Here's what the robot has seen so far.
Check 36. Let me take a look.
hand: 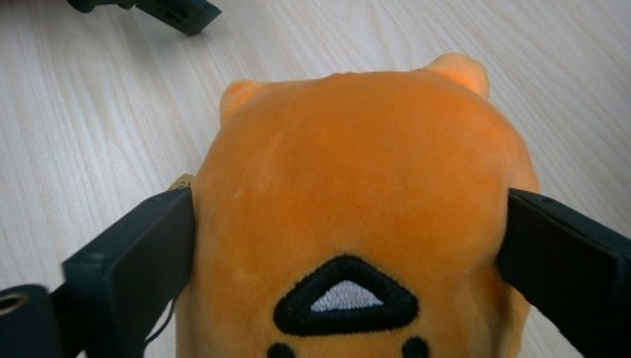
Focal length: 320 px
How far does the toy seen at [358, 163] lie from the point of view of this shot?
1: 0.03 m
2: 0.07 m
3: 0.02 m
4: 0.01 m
2

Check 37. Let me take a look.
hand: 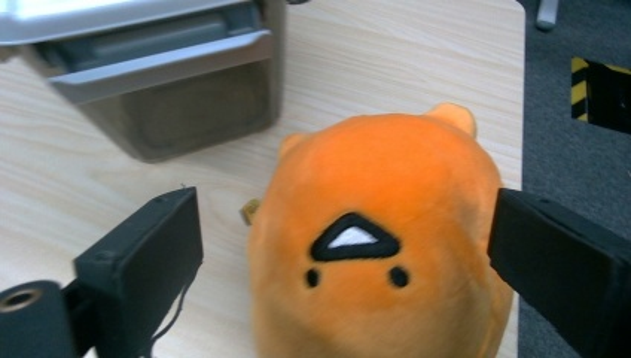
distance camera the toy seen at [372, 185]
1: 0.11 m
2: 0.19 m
1

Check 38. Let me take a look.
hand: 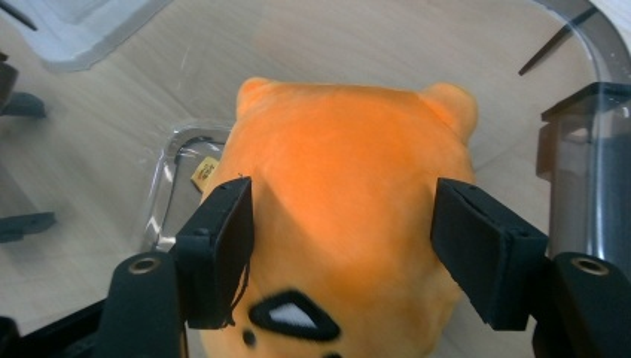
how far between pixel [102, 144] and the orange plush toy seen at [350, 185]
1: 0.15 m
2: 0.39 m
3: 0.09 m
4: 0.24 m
4

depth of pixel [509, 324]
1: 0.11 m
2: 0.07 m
2

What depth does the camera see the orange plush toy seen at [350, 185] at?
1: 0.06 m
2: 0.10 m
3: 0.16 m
2

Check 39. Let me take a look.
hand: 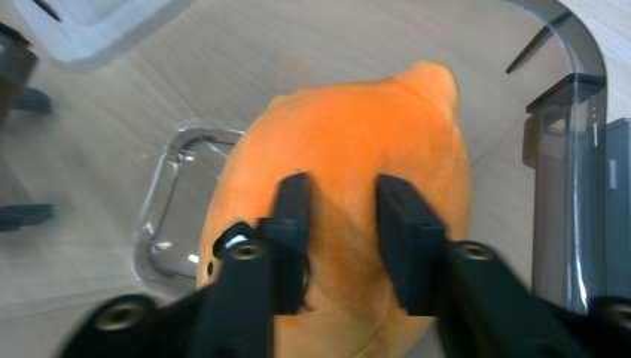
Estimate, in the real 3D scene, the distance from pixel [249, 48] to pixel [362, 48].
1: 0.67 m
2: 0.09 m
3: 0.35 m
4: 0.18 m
2

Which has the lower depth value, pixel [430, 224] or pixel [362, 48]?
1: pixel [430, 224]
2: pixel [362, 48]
1

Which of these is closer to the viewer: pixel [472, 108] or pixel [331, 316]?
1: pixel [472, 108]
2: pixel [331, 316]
2

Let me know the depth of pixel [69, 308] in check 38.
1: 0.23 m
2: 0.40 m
1

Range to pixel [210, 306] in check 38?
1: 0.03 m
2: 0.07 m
2

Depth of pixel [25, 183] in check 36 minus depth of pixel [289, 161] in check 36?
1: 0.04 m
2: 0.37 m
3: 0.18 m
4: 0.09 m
4

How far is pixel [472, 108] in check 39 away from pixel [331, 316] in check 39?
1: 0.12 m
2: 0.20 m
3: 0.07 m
2

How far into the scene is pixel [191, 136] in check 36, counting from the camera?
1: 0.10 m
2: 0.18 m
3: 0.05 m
2

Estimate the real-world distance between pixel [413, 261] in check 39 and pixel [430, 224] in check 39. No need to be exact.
0.01 m.

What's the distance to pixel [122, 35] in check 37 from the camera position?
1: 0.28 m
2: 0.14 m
2

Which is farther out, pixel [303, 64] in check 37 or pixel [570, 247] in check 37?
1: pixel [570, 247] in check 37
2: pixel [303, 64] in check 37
2

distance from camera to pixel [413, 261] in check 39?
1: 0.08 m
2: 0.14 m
1

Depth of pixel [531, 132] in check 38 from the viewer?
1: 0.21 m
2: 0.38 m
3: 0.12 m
1

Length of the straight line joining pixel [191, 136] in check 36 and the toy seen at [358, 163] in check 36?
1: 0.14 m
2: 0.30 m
1

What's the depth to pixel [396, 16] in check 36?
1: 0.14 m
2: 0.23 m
2

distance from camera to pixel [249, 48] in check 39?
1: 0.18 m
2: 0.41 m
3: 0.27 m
3

